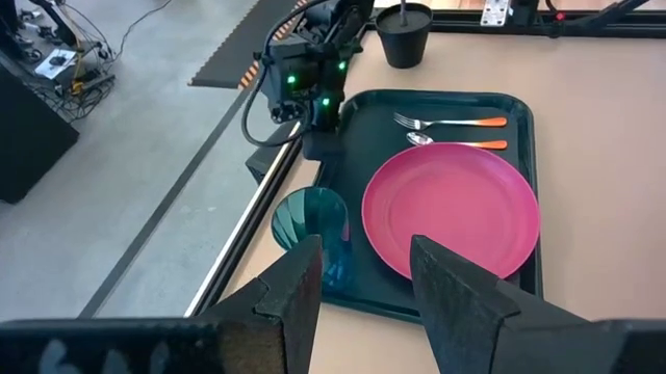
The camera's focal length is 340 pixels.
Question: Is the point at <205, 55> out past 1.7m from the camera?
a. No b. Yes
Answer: b. Yes

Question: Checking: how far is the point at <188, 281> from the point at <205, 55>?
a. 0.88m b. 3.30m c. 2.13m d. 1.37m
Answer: c. 2.13m

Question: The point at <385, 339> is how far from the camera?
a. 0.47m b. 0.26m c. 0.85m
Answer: a. 0.47m

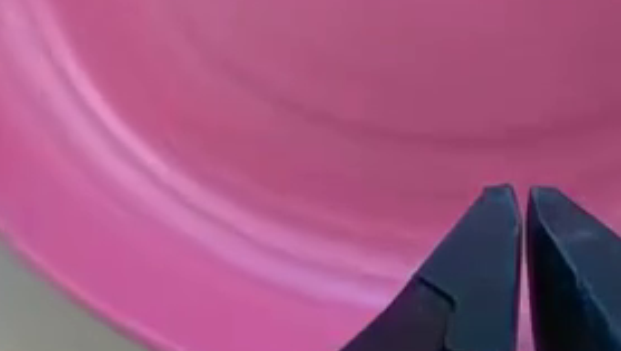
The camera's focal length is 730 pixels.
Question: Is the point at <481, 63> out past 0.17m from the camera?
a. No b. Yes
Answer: a. No

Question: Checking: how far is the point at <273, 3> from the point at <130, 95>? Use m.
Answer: 0.03m

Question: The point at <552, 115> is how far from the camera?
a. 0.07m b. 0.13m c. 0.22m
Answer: b. 0.13m

